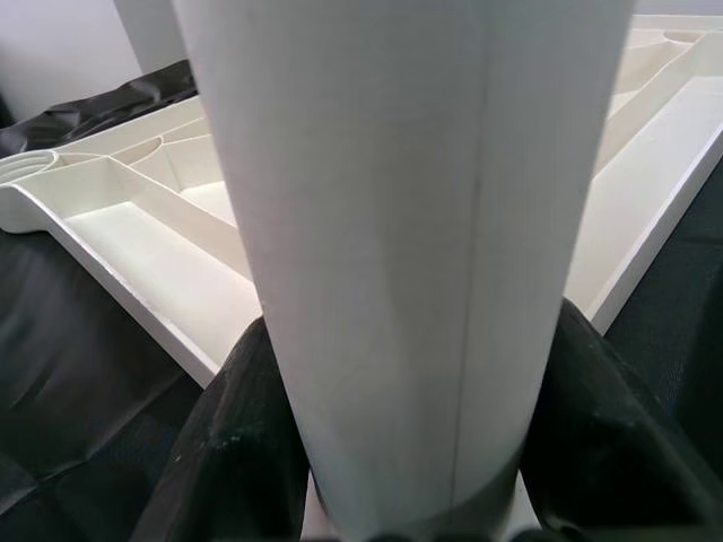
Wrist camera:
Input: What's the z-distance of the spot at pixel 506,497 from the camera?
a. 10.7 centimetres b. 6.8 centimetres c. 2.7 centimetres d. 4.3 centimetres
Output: b
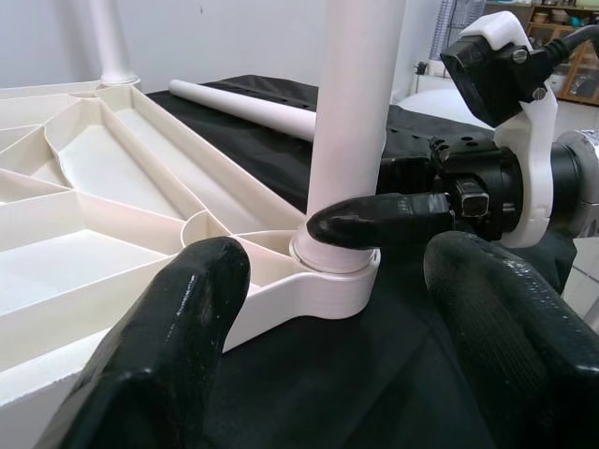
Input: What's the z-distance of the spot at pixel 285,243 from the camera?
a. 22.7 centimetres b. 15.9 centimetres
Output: a
